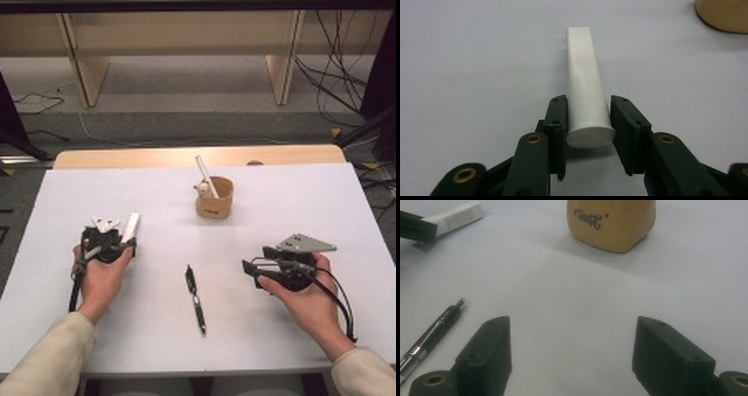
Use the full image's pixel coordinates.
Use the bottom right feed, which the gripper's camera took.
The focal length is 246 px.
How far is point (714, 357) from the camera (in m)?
0.153
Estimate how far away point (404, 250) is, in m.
0.299
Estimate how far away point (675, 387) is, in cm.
7.4
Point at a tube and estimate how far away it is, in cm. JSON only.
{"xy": [460, 216], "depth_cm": 31.2}
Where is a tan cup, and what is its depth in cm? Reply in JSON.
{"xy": [611, 216], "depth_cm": 20.7}
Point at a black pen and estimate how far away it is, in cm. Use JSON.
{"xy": [419, 348], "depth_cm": 17.8}
